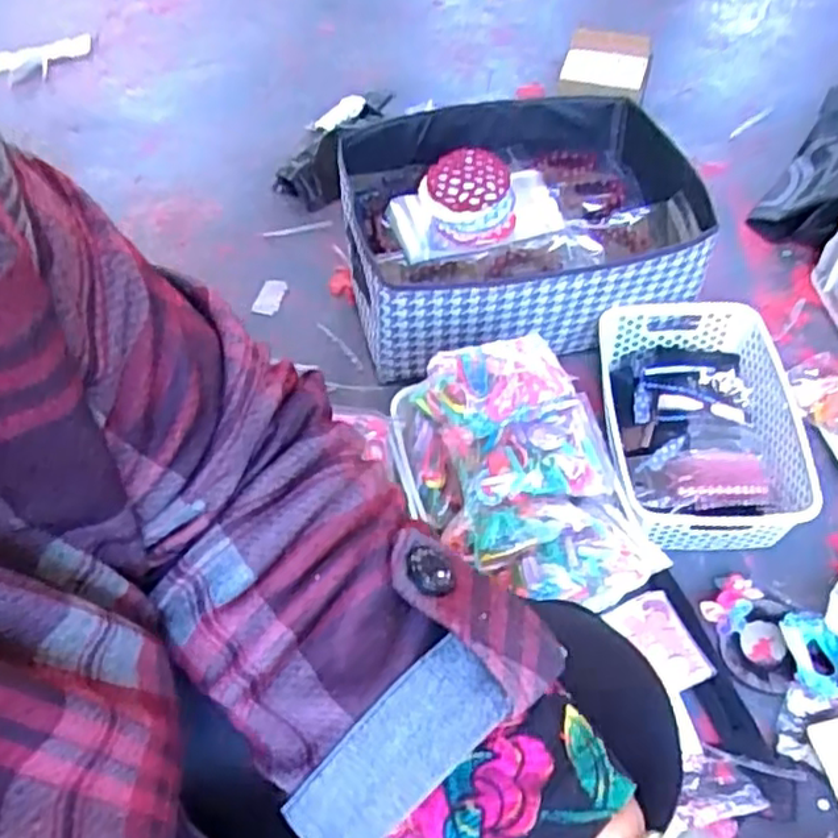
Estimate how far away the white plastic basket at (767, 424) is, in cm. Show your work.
Endpoints: (710, 301), (710, 552)
True size ≈ 28.2 cm
Size in pixels = 552 − 301 = 251 px
Focal length ≈ 780 px
Depth = focal length × true size / size in pixels = 780 × 28.2 / 251 = 87.6 cm
